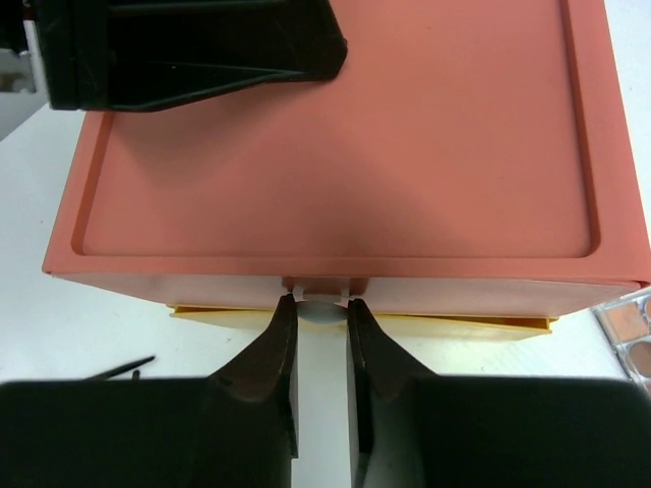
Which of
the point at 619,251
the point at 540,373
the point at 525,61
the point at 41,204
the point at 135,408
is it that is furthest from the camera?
the point at 41,204

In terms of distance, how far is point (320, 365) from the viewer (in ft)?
0.82

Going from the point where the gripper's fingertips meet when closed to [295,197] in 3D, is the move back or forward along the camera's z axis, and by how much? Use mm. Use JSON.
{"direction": "back", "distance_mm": 23}

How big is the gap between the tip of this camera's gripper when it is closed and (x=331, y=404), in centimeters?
11.8

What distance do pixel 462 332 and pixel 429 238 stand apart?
0.13 meters

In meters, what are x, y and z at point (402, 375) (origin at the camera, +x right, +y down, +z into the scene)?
(0.014, 0.025, 0.079)

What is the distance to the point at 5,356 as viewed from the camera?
299 mm

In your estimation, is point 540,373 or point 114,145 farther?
point 540,373

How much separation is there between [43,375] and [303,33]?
308mm

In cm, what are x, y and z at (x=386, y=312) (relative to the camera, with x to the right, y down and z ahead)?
(2.2, 2.6, 16.4)

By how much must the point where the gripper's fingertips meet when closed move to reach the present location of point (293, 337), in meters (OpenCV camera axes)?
(-0.008, 0.002, -0.041)

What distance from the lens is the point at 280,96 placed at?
138 mm

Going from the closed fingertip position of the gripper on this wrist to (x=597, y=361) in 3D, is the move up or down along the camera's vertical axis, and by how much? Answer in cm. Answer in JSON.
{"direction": "down", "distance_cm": 4.1}

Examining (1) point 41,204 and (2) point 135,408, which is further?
(1) point 41,204

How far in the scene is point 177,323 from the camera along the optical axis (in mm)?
278

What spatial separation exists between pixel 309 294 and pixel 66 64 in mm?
89

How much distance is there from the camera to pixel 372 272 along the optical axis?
11.2 centimetres

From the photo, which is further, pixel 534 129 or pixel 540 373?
pixel 540 373

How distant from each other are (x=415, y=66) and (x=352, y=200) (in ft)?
0.17

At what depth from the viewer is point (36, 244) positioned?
0.33 meters

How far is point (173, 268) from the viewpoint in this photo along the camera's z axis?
12.2 centimetres

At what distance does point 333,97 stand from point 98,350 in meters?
0.26

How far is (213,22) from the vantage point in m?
0.10

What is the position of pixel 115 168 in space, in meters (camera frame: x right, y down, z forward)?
(-0.078, -0.029, 0.142)

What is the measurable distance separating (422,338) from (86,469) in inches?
8.95

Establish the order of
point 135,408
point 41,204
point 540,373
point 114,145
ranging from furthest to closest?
point 41,204 → point 540,373 → point 114,145 → point 135,408

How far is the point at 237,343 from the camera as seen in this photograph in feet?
0.87
